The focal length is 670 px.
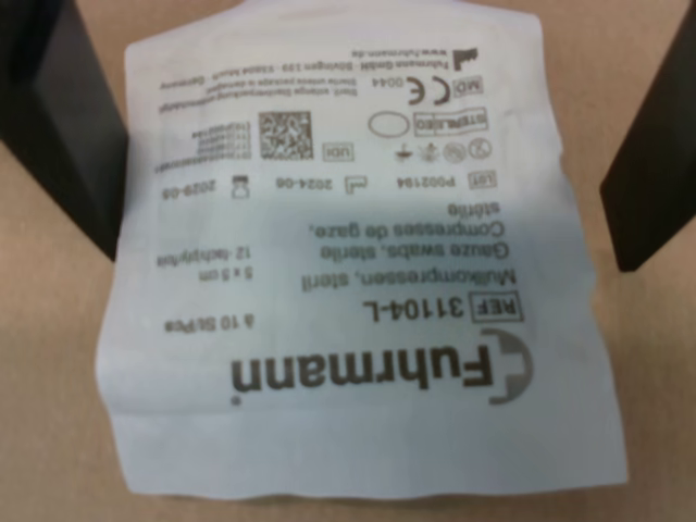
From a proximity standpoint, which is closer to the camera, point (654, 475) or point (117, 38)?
point (654, 475)

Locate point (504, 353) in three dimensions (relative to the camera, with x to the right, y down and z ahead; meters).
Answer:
(0.021, 0.013, 0.094)

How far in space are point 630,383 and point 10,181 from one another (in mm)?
119

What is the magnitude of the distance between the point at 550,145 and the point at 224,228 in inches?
2.12

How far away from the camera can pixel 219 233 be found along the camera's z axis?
9.8 cm

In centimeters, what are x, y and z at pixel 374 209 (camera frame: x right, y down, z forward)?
(0.4, -0.8, 10.1)

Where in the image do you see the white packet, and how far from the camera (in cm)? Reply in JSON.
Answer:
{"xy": [355, 261], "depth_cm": 9.7}

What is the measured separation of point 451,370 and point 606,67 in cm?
8.7

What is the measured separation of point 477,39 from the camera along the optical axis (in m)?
0.115

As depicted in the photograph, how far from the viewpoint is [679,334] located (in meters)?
0.123

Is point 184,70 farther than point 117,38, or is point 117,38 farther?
point 117,38

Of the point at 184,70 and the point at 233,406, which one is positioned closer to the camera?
the point at 233,406

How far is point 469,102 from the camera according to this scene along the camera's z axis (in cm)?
11.0

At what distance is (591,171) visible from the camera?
13.5cm

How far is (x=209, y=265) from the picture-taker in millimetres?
96

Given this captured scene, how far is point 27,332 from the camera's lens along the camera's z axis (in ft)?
0.383

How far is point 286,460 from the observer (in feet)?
0.298

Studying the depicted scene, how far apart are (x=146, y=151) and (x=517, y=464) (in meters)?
0.072
